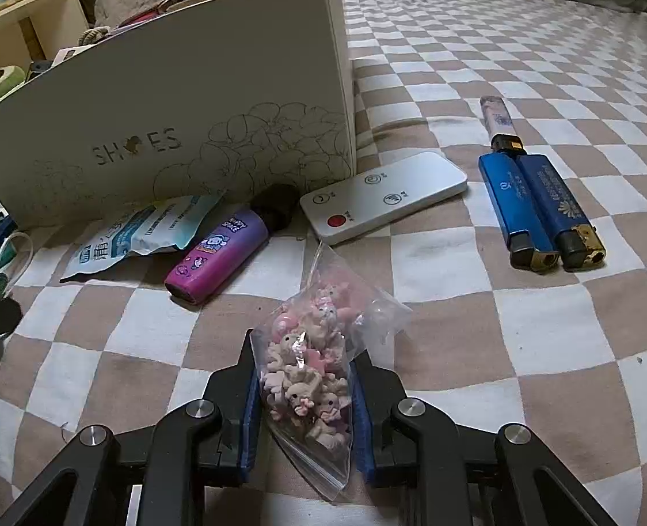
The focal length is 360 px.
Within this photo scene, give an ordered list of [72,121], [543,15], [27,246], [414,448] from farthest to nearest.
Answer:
[543,15] > [27,246] > [72,121] > [414,448]

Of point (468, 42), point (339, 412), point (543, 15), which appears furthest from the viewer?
point (543, 15)

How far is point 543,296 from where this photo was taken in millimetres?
117

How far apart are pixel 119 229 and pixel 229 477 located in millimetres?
158

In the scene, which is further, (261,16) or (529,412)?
(261,16)

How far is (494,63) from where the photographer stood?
302 millimetres

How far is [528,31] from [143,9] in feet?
3.385

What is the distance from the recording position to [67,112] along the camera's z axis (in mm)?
153

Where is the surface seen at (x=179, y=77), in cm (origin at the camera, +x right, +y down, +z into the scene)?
(-6.8, -8.9, 14.3)

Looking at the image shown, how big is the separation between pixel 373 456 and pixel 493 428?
1.77 inches

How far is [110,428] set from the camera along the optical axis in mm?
103

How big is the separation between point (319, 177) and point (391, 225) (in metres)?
0.050

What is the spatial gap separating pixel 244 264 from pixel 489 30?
19.89 inches

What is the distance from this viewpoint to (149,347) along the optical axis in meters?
0.127

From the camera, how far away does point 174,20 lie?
0.396 ft

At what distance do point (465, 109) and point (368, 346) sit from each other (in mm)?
208

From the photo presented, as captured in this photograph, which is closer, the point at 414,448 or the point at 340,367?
the point at 414,448

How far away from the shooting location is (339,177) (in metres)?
0.186

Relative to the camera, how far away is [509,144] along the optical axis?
0.177 m

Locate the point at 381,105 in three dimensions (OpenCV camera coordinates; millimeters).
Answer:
(46, -121, 253)

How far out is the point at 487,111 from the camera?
209 mm

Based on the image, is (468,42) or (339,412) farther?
(468,42)

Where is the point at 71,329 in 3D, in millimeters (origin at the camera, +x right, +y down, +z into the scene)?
(-120, 33, 137)
